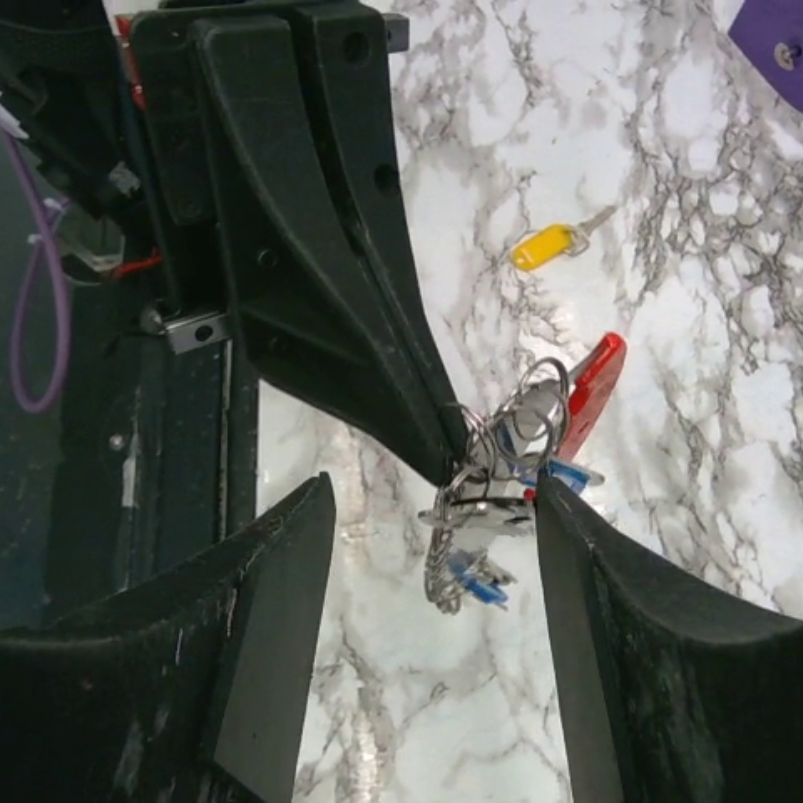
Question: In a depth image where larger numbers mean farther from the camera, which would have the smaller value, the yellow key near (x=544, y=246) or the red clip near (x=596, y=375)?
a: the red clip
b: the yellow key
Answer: a: the red clip

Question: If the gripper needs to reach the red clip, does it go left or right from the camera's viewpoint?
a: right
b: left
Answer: a: right

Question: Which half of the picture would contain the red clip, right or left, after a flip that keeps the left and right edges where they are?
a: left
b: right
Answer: b: right

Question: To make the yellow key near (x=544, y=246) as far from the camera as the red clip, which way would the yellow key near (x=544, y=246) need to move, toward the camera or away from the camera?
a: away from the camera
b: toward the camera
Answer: b: toward the camera

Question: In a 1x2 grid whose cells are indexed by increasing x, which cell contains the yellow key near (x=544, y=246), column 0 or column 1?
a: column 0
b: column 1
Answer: b: column 1

